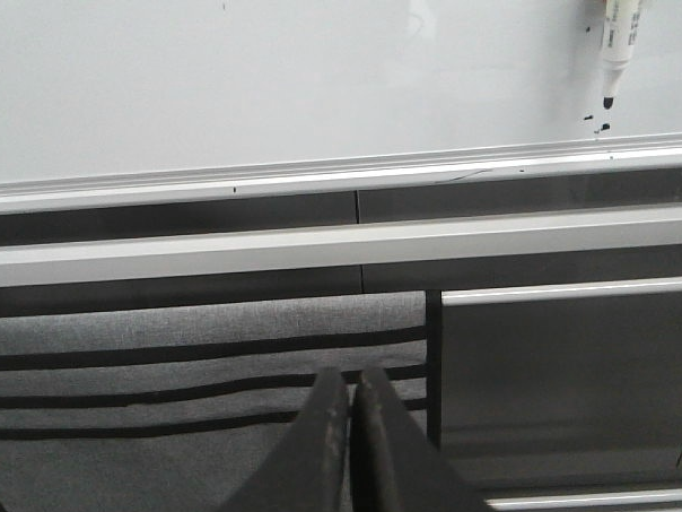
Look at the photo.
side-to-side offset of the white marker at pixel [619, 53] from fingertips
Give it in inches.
right: 5 in
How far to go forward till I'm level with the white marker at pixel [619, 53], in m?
0.18 m
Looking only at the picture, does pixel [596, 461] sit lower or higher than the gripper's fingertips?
lower
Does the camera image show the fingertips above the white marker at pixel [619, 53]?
no
